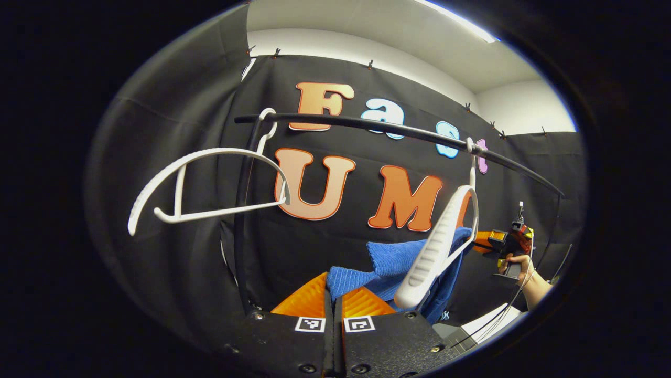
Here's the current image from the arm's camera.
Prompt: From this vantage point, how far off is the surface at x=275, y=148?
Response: Estimated at 609 mm.

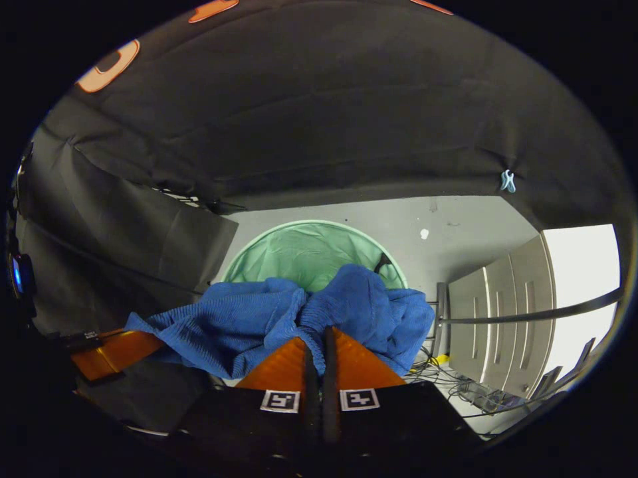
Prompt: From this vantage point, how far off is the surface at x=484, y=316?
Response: Estimated at 414 mm.

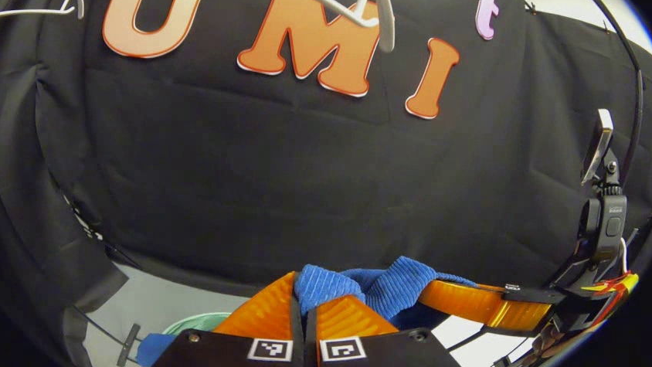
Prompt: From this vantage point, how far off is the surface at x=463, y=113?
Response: Estimated at 745 mm.

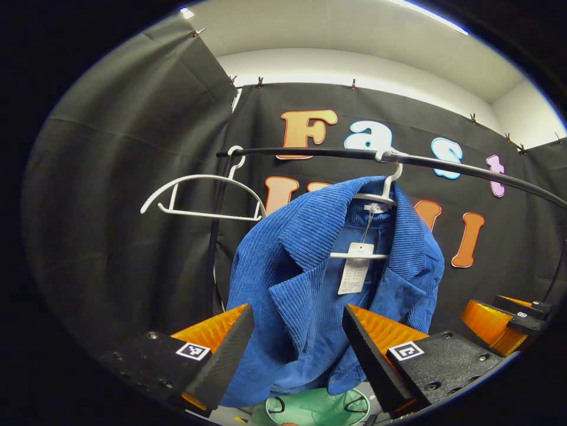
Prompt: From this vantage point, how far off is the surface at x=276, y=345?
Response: Estimated at 208 mm.

